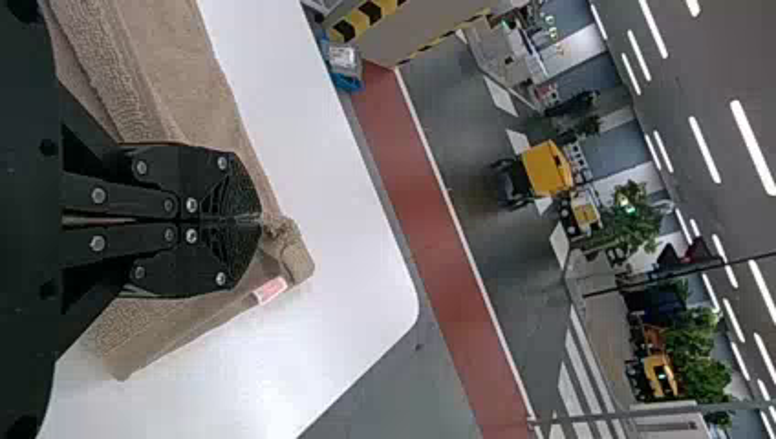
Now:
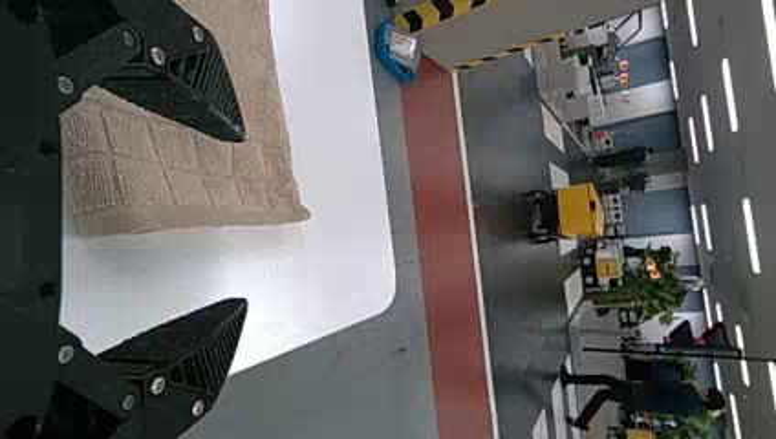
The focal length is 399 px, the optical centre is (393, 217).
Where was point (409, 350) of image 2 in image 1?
[426, 344]
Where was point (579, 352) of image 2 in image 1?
[580, 299]
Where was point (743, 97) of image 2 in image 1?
[665, 25]
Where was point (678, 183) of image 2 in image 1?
[627, 117]
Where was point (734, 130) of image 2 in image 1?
[665, 57]
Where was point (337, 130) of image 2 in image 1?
[331, 173]
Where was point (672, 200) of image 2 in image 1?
[626, 134]
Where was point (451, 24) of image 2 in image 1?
[381, 25]
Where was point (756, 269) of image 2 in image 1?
[717, 179]
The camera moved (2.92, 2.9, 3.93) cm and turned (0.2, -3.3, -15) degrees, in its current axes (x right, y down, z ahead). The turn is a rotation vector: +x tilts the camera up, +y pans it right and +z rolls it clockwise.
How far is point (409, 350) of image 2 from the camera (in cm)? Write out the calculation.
Match in image 1: (426, 344)
Lens distortion: small
Without the rotation = (426, 344) rotated by (-0.2, 3.3, 15) degrees = (415, 353)
Shift in x = 415 - 409 = 6 px, too small to triangulate
Depth by eye ~ 199.8 cm
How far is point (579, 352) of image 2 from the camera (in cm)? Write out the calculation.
Match in image 1: (580, 299)
Lens distortion: small
Without the rotation = (580, 299) rotated by (-0.2, 3.3, 15) degrees = (580, 353)
Shift in x = 580 - 579 = 1 px, too small to triangulate
Depth by eye ~ 590.4 cm
